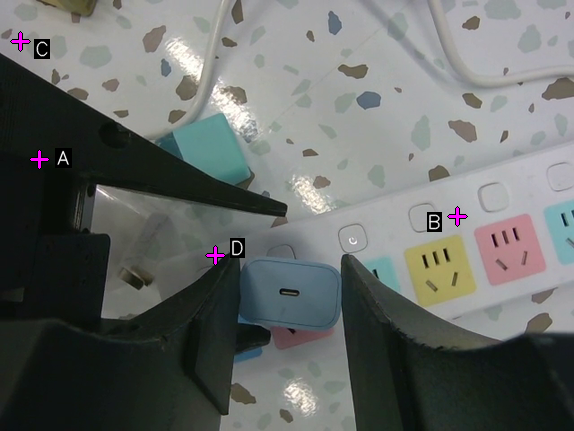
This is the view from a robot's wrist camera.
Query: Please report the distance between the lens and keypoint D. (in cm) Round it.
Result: The estimated depth of keypoint D from the camera is 21 centimeters.
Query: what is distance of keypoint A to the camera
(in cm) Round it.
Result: Relative to the camera, keypoint A sits at a depth of 9 centimeters.
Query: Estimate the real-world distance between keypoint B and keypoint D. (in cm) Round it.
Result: The 3D distance between keypoint B and keypoint D comes to 14 centimeters.
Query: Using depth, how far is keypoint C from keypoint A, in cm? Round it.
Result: The vector from keypoint C to keypoint A has a length of 21 centimeters.
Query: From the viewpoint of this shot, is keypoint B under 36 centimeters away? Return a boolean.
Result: true
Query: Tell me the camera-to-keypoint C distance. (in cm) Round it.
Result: Keypoint C is at a depth of 23 centimeters.
